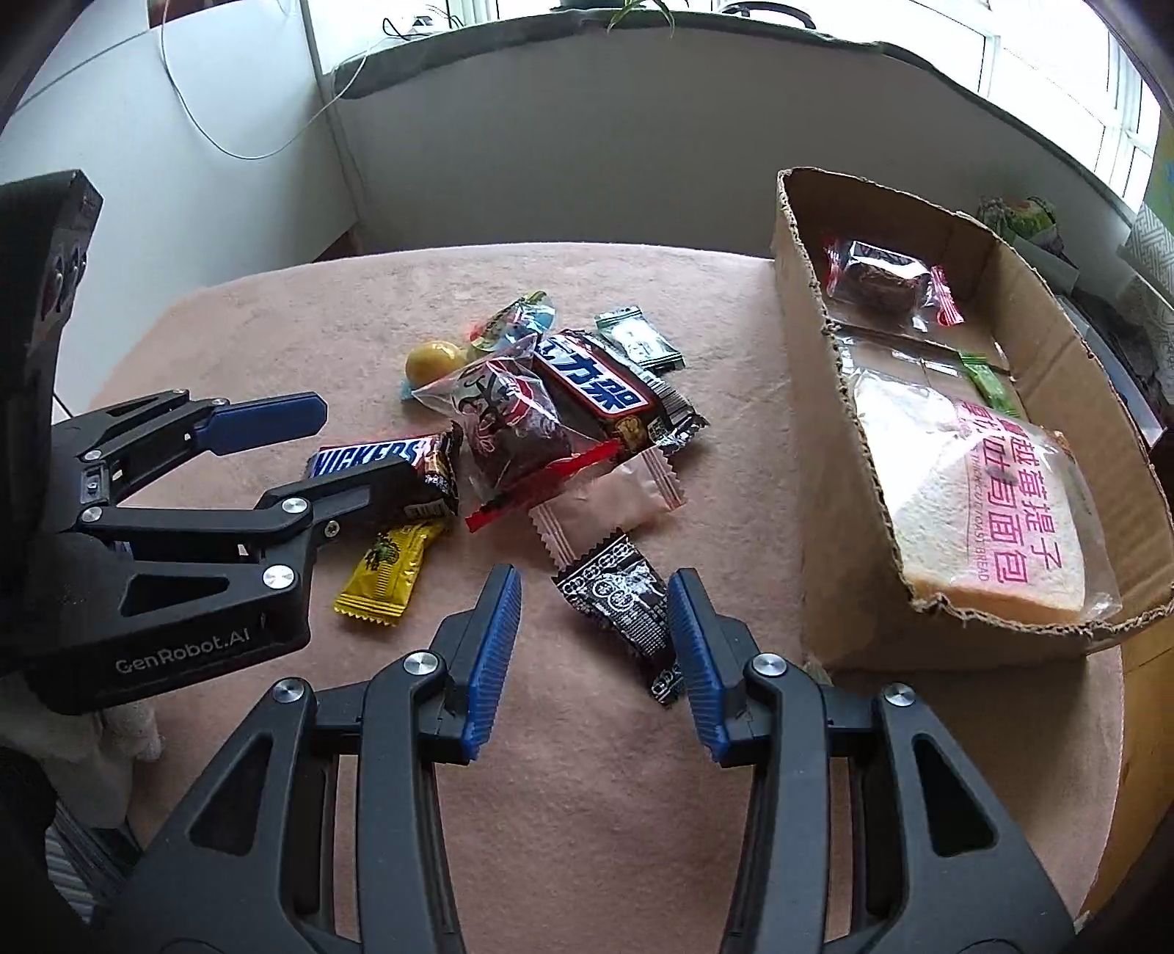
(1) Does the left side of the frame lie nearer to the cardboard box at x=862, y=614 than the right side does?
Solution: No
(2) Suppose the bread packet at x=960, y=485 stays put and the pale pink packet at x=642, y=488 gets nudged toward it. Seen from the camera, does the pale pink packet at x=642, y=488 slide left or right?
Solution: Right
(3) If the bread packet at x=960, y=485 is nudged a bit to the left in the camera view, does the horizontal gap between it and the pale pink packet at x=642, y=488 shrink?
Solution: Yes
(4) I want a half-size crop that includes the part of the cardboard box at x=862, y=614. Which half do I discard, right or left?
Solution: Left
